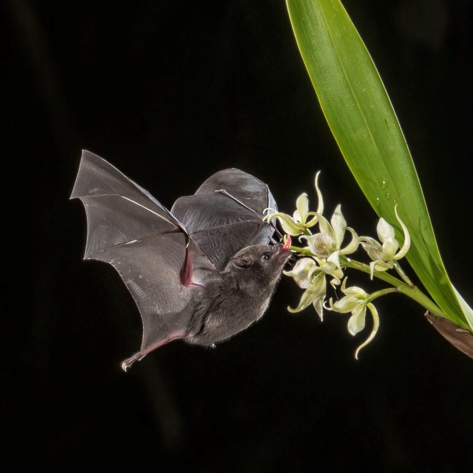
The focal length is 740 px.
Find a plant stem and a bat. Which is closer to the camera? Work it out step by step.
Plant stem: at (388, 278), depth ≈ 26.4 cm
Bat: at (184, 252), depth ≈ 30.3 cm
Depths: 26.4 < 30.3
Closer to the camera: plant stem
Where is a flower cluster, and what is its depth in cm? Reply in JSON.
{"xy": [331, 263], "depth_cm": 25.2}
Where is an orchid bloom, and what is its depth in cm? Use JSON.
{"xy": [357, 312], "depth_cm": 25.9}
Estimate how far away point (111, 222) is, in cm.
31.4
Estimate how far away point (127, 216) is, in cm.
30.4
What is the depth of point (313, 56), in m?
0.284
